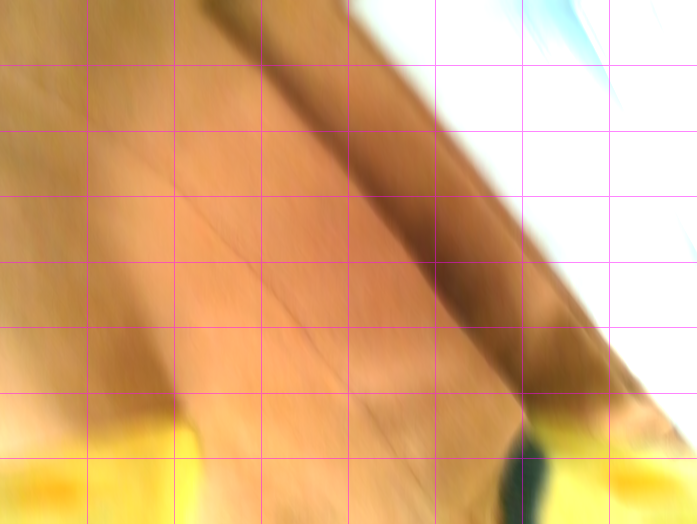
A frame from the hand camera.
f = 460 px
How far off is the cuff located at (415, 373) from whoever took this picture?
7.6 centimeters.

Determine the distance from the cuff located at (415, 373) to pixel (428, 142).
3.7 centimeters.

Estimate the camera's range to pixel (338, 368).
7.5 centimeters.

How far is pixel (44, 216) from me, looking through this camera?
7.2 centimeters.

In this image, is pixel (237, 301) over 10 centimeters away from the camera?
No.

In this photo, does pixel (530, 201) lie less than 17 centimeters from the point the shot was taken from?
Yes.

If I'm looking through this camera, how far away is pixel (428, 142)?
7.4 centimeters.

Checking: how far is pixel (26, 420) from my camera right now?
8.4 centimeters.

